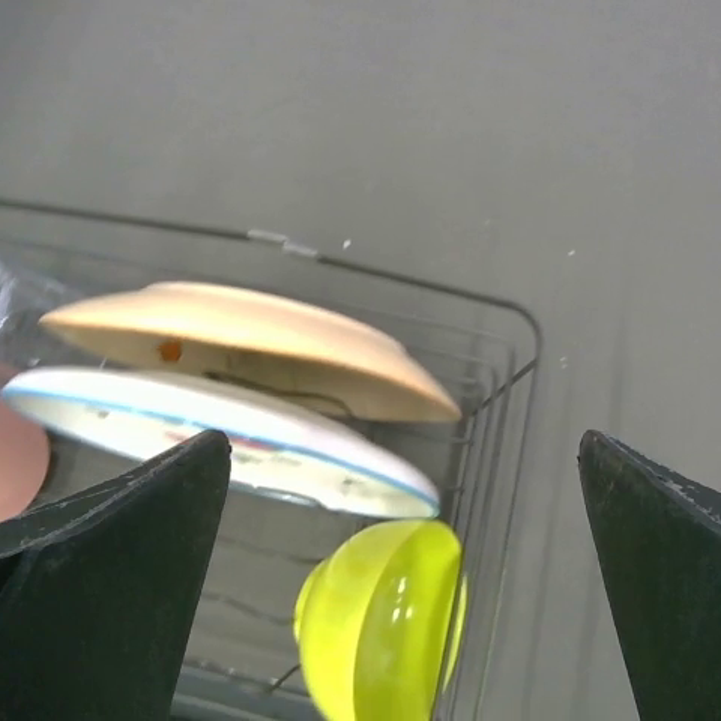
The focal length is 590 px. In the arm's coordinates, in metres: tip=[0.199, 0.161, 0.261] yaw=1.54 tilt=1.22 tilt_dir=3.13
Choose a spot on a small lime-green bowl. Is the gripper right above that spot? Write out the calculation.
Small lime-green bowl: pixel (362, 597)
Where the gripper would land: (413, 495)
Offset right in the image ≈ -0.025 m
Offset up in the image ≈ -0.040 m
Image right, in the arm's axes = (cos(yaw), sin(yaw)) = (cos(1.54), sin(1.54)) = (0.031, 1.000)
Image up, in the arm's axes = (-sin(yaw), cos(yaw)) = (-1.000, 0.031)
Move = offset right · image right + offset up · image up = -0.025 · (0.031, 1.000) + (-0.040) · (-1.000, 0.031) = (0.039, -0.026) m
Goal = tip + move = (0.199, 0.161) + (0.039, -0.026) = (0.238, 0.135) m
Length of the move = √(0.039² + (-0.026)²) = 0.047 m
Lined up (within 0.02 m)? 0.047 ≥ 0.02, so no
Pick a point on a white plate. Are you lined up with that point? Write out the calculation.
White plate: pixel (335, 457)
Where the gripper would land: (413, 495)
Offset right in the image ≈ -0.027 m
Offset up in the image ≈ 0.009 m
Image right, in the arm's axes = (cos(yaw), sin(yaw)) = (cos(1.54), sin(1.54)) = (0.031, 1.000)
Image up, in the arm's axes = (-sin(yaw), cos(yaw)) = (-1.000, 0.031)
Move = offset right · image right + offset up · image up = -0.027 · (0.031, 1.000) + 0.009 · (-1.000, 0.031) = (-0.010, -0.027) m
Goal = tip + move = (0.199, 0.161) + (-0.010, -0.027) = (0.189, 0.134) m
Length of the move = √((-0.010)² + (-0.027)²) = 0.029 m
Lined up (within 0.02 m)? 0.029 ≥ 0.02, so no
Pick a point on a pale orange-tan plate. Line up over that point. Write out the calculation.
Pale orange-tan plate: pixel (199, 322)
Where the gripper would land: (413, 495)
Offset right in the image ≈ -0.076 m
Offset up in the image ≈ 0.054 m
Image right, in the arm's axes = (cos(yaw), sin(yaw)) = (cos(1.54), sin(1.54)) = (0.031, 1.000)
Image up, in the arm's axes = (-sin(yaw), cos(yaw)) = (-1.000, 0.031)
Move = offset right · image right + offset up · image up = -0.076 · (0.031, 1.000) + 0.054 · (-1.000, 0.031) = (-0.056, -0.074) m
Goal = tip + move = (0.199, 0.161) + (-0.056, -0.074) = (0.143, 0.087) m
Length of the move = √((-0.056)² + (-0.074)²) = 0.093 m
Lined up before moving (within 0.02 m)? 0.093 ≥ 0.02, so no
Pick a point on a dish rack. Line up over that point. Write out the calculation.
Dish rack: pixel (475, 341)
Where the gripper would land: (413, 495)
Offset right in the image ≈ 0.038 m
Offset up in the image ≈ 0.127 m
Image right, in the arm's axes = (cos(yaw), sin(yaw)) = (cos(1.54), sin(1.54)) = (0.031, 1.000)
Image up, in the arm's axes = (-sin(yaw), cos(yaw)) = (-1.000, 0.031)
Move = offset right · image right + offset up · image up = 0.038 · (0.031, 1.000) + 0.127 · (-1.000, 0.031) = (-0.126, 0.042) m
Goal = tip + move = (0.199, 0.161) + (-0.126, 0.042) = (0.073, 0.203) m
Length of the move = √((-0.126)² + 0.042²) = 0.133 m
Lined up before moving (within 0.02 m)? 0.133 ≥ 0.02, so no
